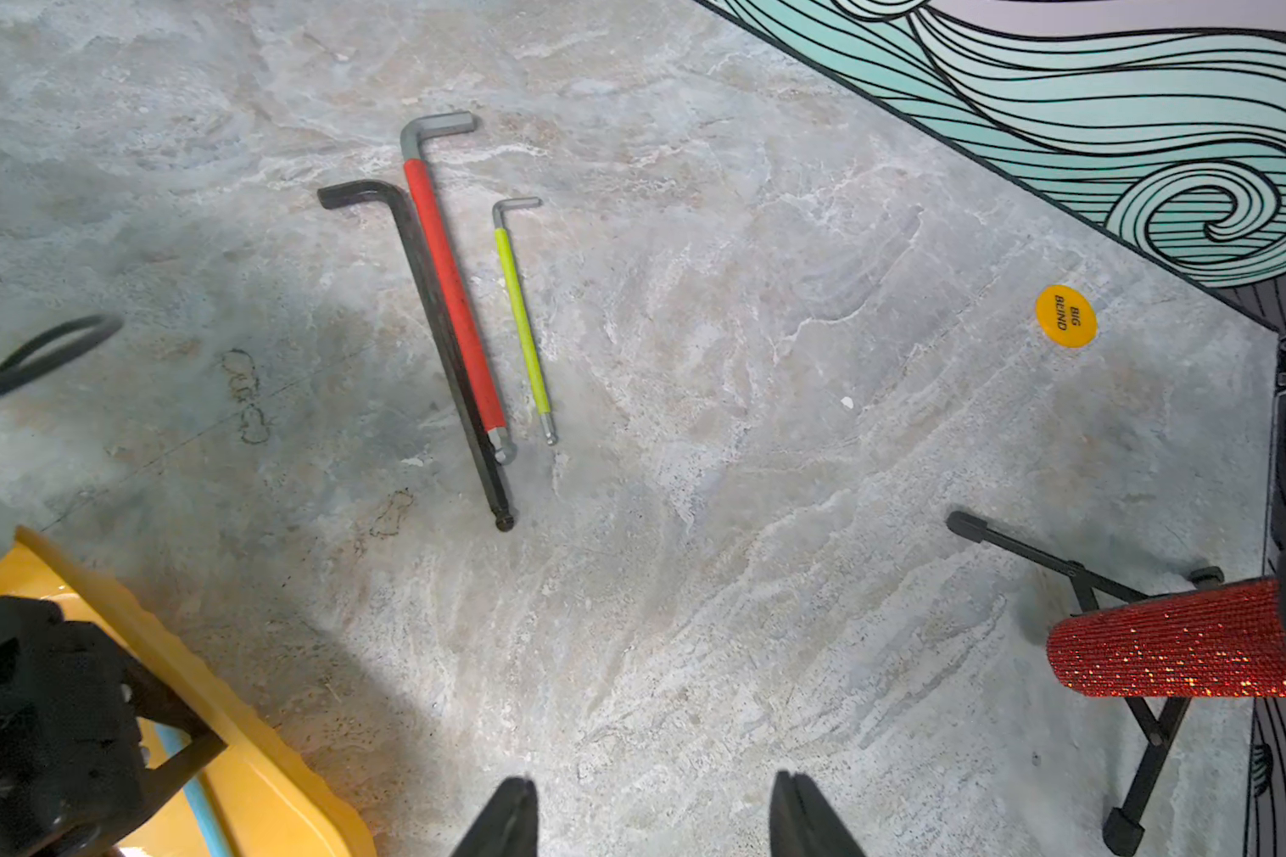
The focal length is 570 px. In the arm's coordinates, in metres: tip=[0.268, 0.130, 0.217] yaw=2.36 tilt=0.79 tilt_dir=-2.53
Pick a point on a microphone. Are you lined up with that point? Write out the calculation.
Microphone: pixel (1175, 649)
Going straight down, the gripper lands at: (569, 721)
Offset right in the image ≈ 0.253 m
Offset up in the image ≈ 0.034 m
Image right, in the arm's axes = (cos(yaw), sin(yaw)) = (cos(2.36), sin(2.36)) = (-0.710, 0.704)
Image up, in the arm's axes = (-sin(yaw), cos(yaw)) = (-0.704, -0.710)
Move = offset right × image right + offset up × image up = 0.253 × (-0.710, 0.704) + 0.034 × (-0.704, -0.710) = (-0.204, 0.154) m
New position = tip + move = (0.268, 0.130) + (-0.204, 0.154) = (0.064, 0.284) m
Length of the move = √((-0.204)² + 0.154²) = 0.256 m
Lined up (within 0.02 m)? 0.256 ≥ 0.02, so no
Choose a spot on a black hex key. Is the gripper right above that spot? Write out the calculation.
Black hex key: pixel (445, 356)
Going straight down, the gripper lands at: (569, 721)
Offset right in the image ≈ -0.080 m
Offset up in the image ≈ 0.184 m
Image right, in the arm's axes = (cos(yaw), sin(yaw)) = (cos(2.36), sin(2.36)) = (-0.710, 0.704)
Image up, in the arm's axes = (-sin(yaw), cos(yaw)) = (-0.704, -0.710)
Move = offset right × image right + offset up × image up = -0.080 × (-0.710, 0.704) + 0.184 × (-0.704, -0.710) = (-0.073, -0.187) m
New position = tip + move = (0.268, 0.130) + (-0.073, -0.187) = (0.195, -0.057) m
Length of the move = √((-0.073)² + (-0.187)²) = 0.201 m
Lined up (within 0.02 m)? 0.201 ≥ 0.02, so no
